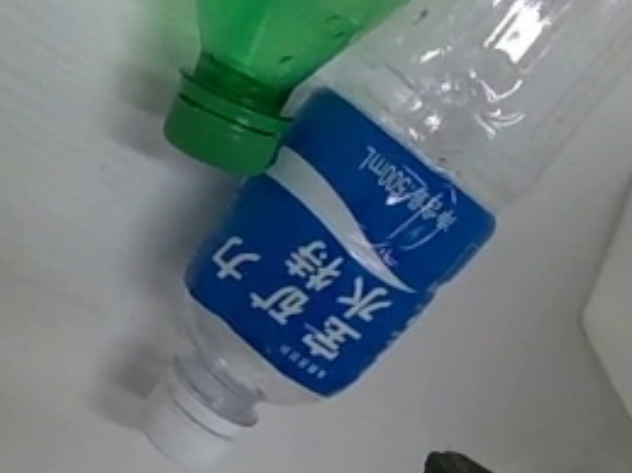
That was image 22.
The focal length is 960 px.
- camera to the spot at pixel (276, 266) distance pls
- 26.1cm
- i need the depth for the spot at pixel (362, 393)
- 35.4cm
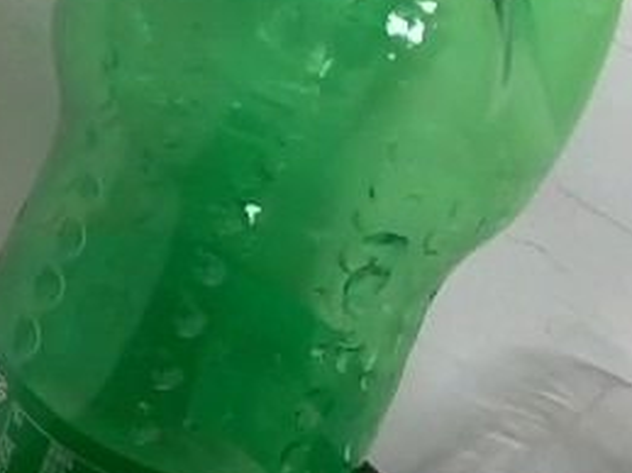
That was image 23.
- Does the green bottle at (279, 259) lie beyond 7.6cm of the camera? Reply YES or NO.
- YES
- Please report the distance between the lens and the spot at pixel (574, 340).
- 18.0cm
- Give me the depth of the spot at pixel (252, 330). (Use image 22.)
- 26.6cm
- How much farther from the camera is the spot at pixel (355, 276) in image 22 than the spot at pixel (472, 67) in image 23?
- 14.9cm
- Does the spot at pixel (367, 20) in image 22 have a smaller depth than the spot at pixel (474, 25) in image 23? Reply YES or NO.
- NO
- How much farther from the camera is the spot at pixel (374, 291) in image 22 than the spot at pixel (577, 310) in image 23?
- 8.6cm
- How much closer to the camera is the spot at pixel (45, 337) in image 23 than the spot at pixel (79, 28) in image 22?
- 15.9cm
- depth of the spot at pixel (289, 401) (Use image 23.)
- 11.3cm
